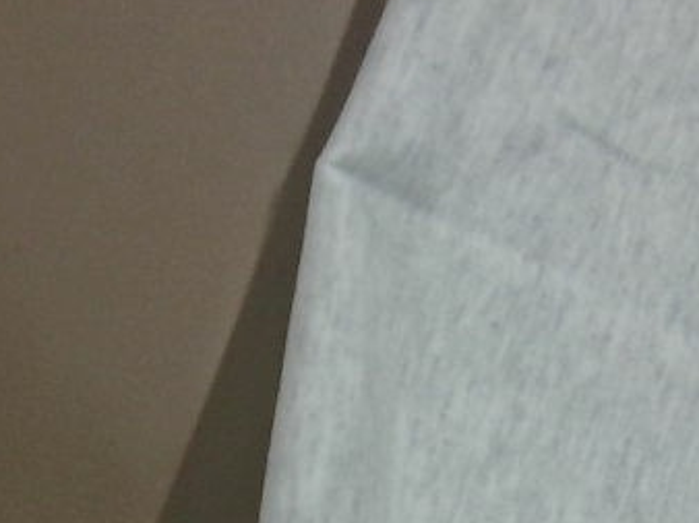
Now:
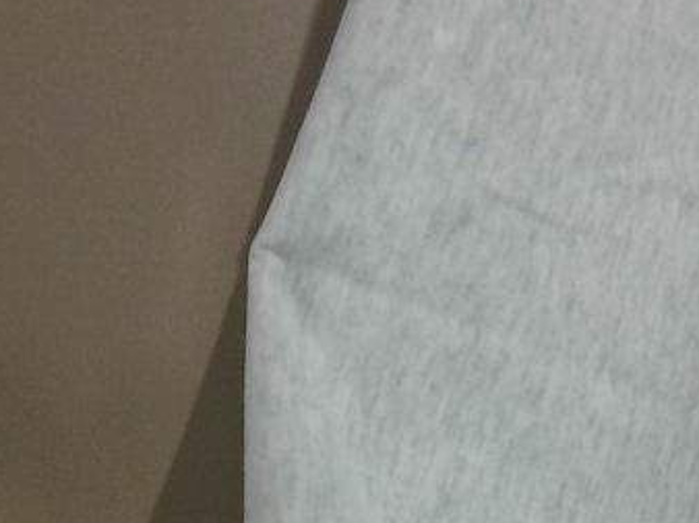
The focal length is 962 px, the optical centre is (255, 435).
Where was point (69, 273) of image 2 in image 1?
[132, 299]
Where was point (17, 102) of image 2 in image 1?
[80, 117]
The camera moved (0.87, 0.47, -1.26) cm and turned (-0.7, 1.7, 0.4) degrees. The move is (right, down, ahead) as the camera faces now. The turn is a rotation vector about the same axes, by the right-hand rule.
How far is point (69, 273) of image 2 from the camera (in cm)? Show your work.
Same point in image 1: (132, 299)
Lens distortion: small
Corrected for the turn = (132, 299) rotated by (0.7, -1.7, -0.4) degrees = (102, 287)
Parallax in x = 102 - 69 = 33 px
Pixels from centre = 102 - 255 = -153 px
Depth = (focal length × move right - pixels from centre × move ahead) / parallax = (962 × 0.87 - (-153) × (-1.26)) / 33 = (836.94 - 192.78) / 33 = 644.16 / 33 = 19.5 cm
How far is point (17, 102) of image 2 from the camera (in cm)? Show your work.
Same point in image 1: (80, 117)
Lens distortion: small
Corrected for the turn = (80, 117) rotated by (0.7, -1.7, -0.4) degrees = (47, 103)
Parallax in x = 47 - 17 = 30 px
Pixels from centre = 47 - 255 = -208 px
Depth = (focal length × move right - pixels from centre × move ahead) / parallax = (962 × 0.87 - (-208) × (-1.26)) / 30 = (836.94 - 262.08) / 30 = 574.86 / 30 = 19.2 cm
